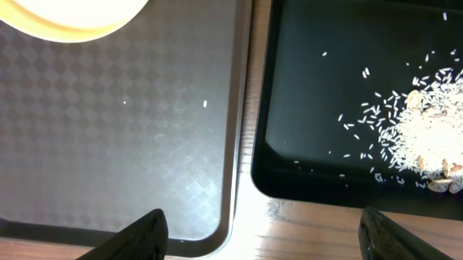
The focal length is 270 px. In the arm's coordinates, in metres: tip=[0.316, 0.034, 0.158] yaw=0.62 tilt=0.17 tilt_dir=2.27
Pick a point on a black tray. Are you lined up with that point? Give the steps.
Black tray: at (377, 28)
Where the gripper would land: (261, 126)
Gap right in the picture ≈ 0.100 m
Gap up in the picture ≈ 0.088 m
Picture right, in the arm's axes = (cos(yaw), sin(yaw)) = (cos(0.62), sin(0.62)) = (0.814, 0.581)
Picture up, in the arm's axes = (-sin(yaw), cos(yaw)) = (-0.581, 0.814)
Move = gap right × picture right + gap up × picture up = 0.100 × (0.814, 0.581) + 0.088 × (-0.581, 0.814) = (0.030, 0.130) m
Goal = tip + move = (0.316, 0.034) + (0.030, 0.130) = (0.346, 0.164) m
Distance to move = √(0.030² + 0.130²) = 0.133 m
Lined up (within 0.02 m)? 0.133 ≥ 0.02, so no
